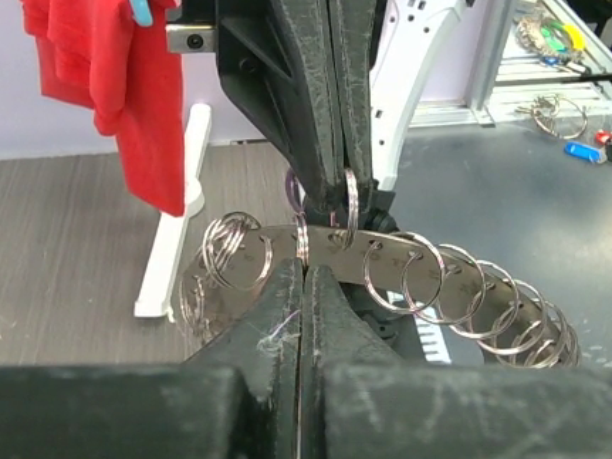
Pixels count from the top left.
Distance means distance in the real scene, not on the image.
The spot at pixel <588, 12> and the spot at pixel <489, 36> are 0.689 m apart.
Measured from the camera, the spot at pixel <489, 36> is 0.776 m away.
In the depth comparison of the spot at pixel <572, 149> and the spot at pixel <331, 286>, the closer one is the spot at pixel <331, 286>.
The camera is separated from the spot at pixel <588, 12> by 1.279 m.
